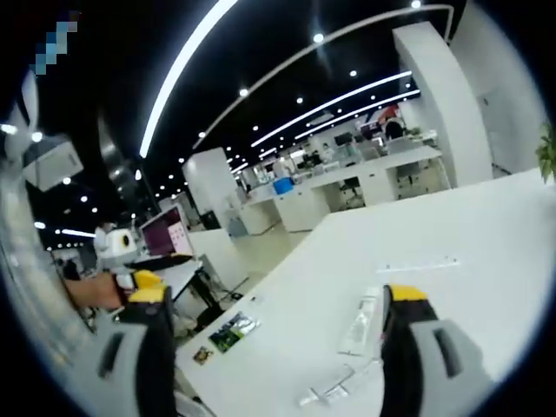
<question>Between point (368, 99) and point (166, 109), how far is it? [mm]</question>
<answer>5646 millimetres</answer>
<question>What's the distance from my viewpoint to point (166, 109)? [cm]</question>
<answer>227.4 centimetres</answer>
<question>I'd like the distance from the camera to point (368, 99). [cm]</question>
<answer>461.2 centimetres</answer>
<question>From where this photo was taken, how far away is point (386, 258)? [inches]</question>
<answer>20.0 inches</answer>
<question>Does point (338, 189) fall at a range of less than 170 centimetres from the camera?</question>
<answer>Nope</answer>
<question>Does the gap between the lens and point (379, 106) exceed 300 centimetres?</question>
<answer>Yep</answer>
